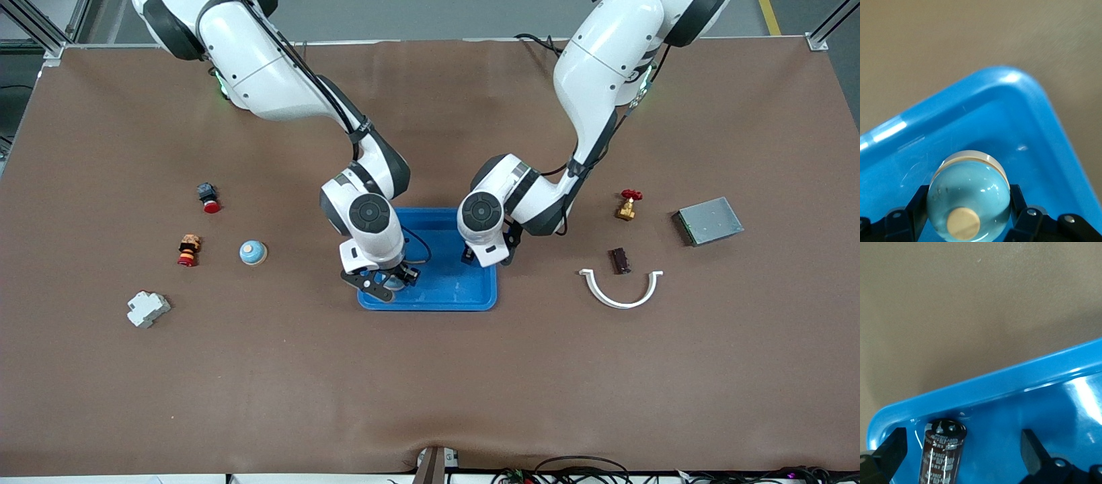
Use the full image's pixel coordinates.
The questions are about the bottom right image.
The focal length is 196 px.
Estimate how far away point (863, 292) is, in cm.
15.7
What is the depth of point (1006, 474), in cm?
15.0
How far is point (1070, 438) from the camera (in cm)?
13.3
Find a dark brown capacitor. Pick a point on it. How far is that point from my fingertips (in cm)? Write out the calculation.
Where the fingertips would meet: at (964, 438), depth ≈ 16.4 cm
Dark brown capacitor: at (942, 454), depth ≈ 12.8 cm
Forward = object depth - fingertip depth = 12.8 - 16.4 = -3.6 cm
Right of the fingertips ≈ -1.2 cm
Down from the fingertips ≈ -0.4 cm
Straight-line distance = √(forward² + right² + down²) = √((-3.6)² + (-1.2)² + (-0.4)²) = 3.8 cm
